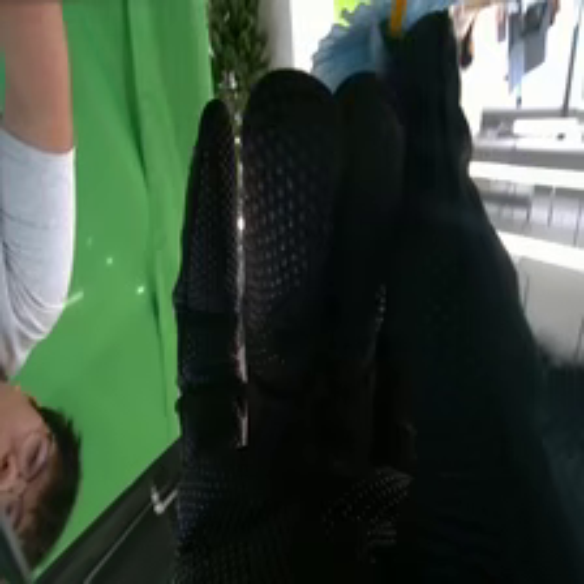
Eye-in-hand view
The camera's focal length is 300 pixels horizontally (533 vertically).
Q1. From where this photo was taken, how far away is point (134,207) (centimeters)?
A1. Point (134,207) appears at a camera distance of 114.1 cm.

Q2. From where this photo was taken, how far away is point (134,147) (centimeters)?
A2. Point (134,147) appears at a camera distance of 113.4 cm.

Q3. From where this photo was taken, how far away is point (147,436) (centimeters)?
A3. Point (147,436) appears at a camera distance of 134.8 cm.

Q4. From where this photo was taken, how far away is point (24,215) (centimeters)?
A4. Point (24,215) appears at a camera distance of 53.0 cm.

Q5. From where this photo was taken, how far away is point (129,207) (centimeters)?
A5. Point (129,207) appears at a camera distance of 112.4 cm.

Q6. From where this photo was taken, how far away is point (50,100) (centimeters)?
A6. Point (50,100) appears at a camera distance of 50.0 cm.

